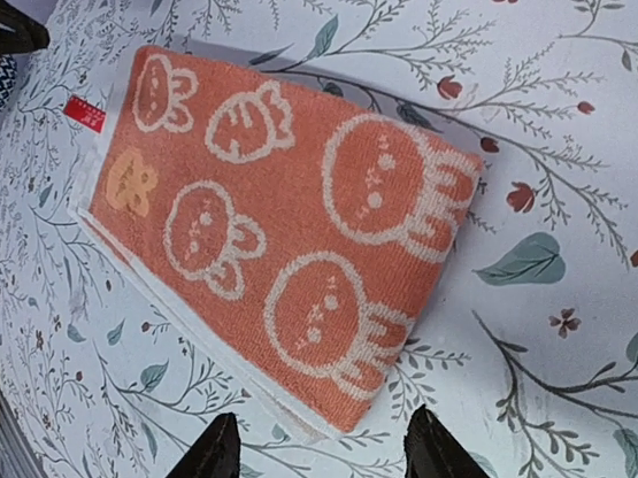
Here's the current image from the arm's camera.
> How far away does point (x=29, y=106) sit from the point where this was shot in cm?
approximately 38.2 centimeters
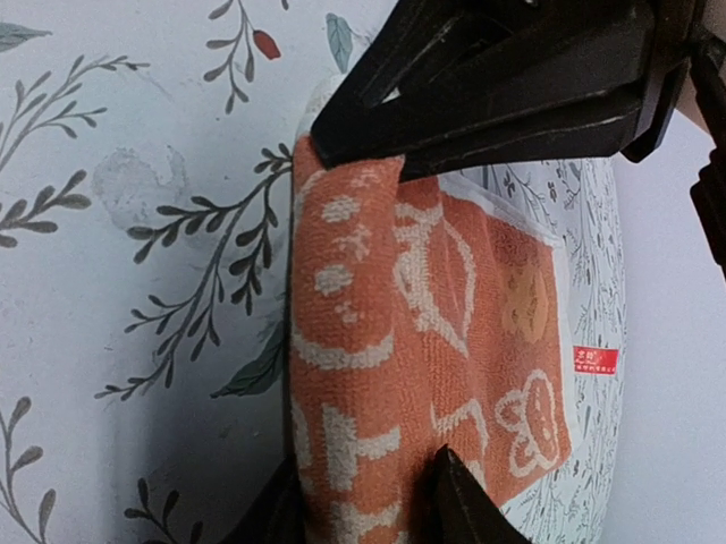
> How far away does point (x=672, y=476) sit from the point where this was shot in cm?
approximately 35.9 centimeters
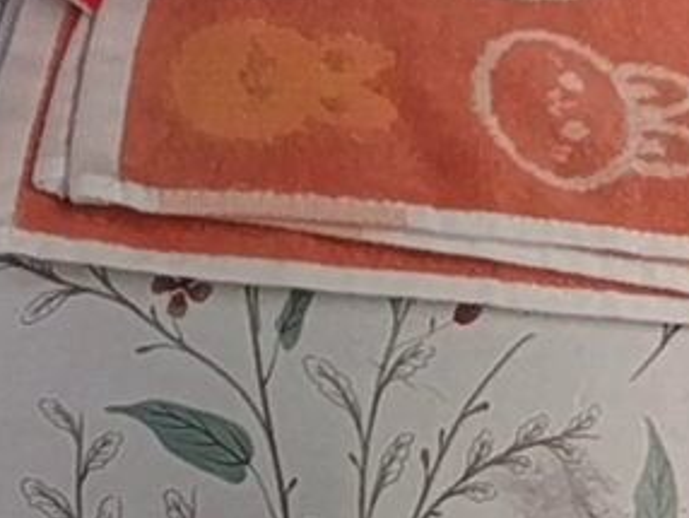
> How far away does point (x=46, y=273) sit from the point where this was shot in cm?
approximately 19.3 centimeters
